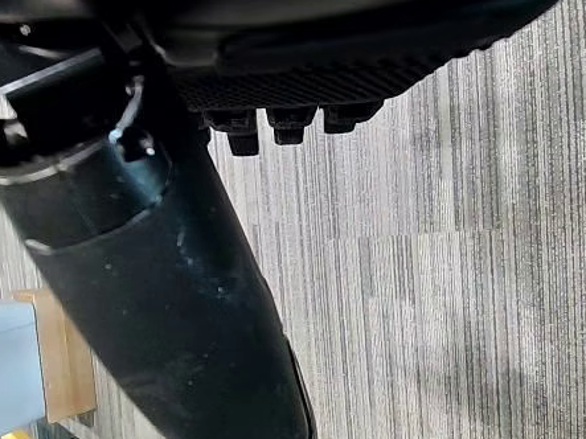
I want to know how far the surface at (414, 274) is from the surface at (82, 247). Answer in inches. Answer in JSON. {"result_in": 27.1}
I need to know: is the surface at (82, 247) nearer the camera than the surface at (347, 298) is? Answer in JSON. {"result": true}
Where along the depth axis is the surface at (99, 291), counting from the camera? Answer in inches. Answer in JSON. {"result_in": 2.5}
